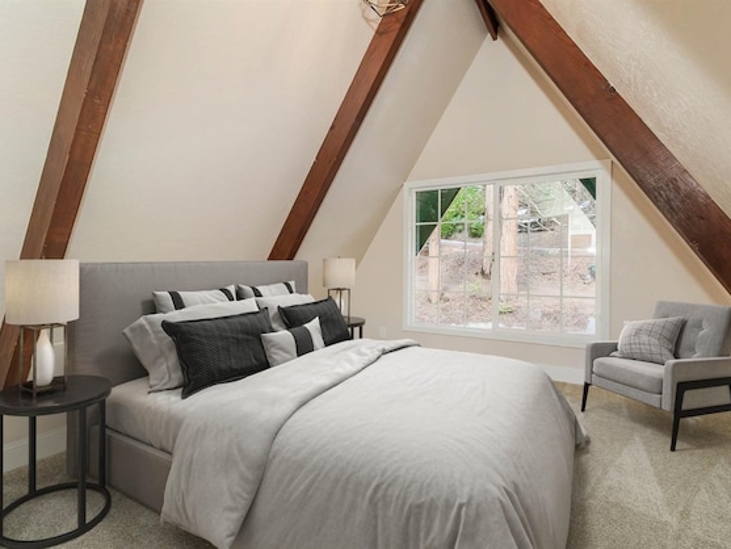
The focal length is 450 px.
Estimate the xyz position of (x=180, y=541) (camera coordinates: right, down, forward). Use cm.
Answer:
(-74, 107, 180)

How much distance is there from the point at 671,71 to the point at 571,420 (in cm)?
180

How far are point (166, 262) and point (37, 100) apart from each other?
1145mm

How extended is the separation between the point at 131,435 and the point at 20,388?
1.63 feet

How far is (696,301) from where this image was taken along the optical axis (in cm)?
352

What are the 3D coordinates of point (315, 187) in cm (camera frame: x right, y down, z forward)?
(-39, -68, 349)

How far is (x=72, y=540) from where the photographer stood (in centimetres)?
182

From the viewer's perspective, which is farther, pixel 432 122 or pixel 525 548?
pixel 432 122

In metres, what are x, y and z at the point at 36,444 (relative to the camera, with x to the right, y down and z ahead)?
(-1.68, 0.87, 2.33)

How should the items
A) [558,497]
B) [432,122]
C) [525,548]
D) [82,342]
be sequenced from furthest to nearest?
[432,122], [82,342], [558,497], [525,548]

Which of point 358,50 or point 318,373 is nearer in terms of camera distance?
point 318,373

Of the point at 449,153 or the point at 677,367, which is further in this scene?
the point at 449,153

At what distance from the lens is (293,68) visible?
278 centimetres

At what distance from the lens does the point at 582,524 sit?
190 cm

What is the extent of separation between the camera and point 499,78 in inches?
169

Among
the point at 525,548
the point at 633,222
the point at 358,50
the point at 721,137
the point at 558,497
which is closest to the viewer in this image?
the point at 525,548

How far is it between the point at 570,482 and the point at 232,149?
2.54 metres

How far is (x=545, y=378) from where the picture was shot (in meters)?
2.34

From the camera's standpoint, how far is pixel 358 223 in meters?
4.62

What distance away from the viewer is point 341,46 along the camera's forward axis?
3016mm

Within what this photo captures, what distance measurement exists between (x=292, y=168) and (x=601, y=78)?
2145 millimetres

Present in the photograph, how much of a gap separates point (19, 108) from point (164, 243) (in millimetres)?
1187

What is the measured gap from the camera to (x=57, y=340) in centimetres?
259
